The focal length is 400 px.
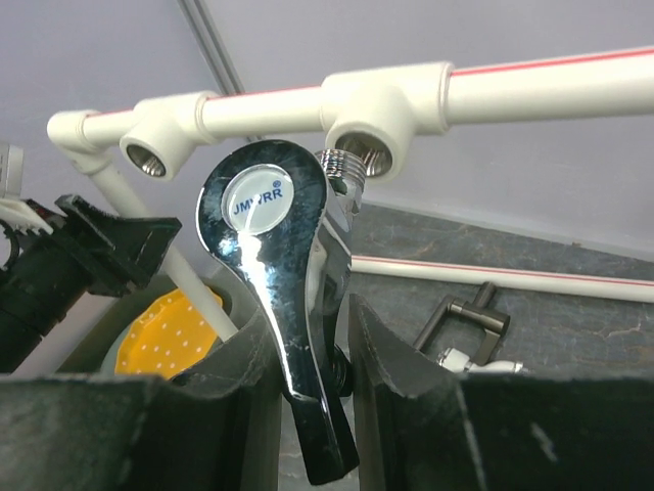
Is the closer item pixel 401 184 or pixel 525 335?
pixel 525 335

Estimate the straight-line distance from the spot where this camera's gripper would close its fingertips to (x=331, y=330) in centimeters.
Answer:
4.8

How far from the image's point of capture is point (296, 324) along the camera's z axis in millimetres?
86

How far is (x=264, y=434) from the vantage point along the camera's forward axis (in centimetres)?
7.9

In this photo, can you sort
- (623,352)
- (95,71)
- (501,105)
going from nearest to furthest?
(501,105) < (623,352) < (95,71)

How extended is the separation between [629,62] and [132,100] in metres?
0.655

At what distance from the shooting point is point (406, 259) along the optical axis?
0.632 meters

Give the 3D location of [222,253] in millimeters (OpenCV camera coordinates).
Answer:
(-21, 1, 83)

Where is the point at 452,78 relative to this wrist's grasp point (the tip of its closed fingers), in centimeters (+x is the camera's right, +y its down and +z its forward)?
(5.9, -9.6, 3.0)

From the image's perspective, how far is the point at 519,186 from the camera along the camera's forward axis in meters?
0.571

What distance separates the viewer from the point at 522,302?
0.521 metres

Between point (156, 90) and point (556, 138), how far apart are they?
60.1cm

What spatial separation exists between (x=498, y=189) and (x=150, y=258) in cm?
48.8

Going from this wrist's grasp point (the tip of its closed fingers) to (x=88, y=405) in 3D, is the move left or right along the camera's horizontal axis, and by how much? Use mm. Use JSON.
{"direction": "left", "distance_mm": 18}

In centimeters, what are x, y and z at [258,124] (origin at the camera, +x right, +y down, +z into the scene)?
(-3.9, -7.1, 23.1)

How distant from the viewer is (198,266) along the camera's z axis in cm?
79.8

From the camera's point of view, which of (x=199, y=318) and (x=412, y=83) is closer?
(x=412, y=83)

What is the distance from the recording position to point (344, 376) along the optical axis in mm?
108

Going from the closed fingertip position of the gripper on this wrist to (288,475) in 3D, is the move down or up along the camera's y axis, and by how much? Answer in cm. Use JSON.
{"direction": "down", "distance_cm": 24.4}

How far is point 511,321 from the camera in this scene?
508 millimetres

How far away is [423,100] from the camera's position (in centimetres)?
18.0

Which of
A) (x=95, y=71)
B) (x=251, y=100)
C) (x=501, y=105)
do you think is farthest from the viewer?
(x=95, y=71)

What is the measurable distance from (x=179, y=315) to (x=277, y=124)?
0.504 meters

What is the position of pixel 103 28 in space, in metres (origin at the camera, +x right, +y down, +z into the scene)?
(-0.320, -0.315, 0.570)

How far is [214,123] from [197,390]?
0.206m

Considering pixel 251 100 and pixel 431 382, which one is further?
pixel 251 100

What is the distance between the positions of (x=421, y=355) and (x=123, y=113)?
0.284 m
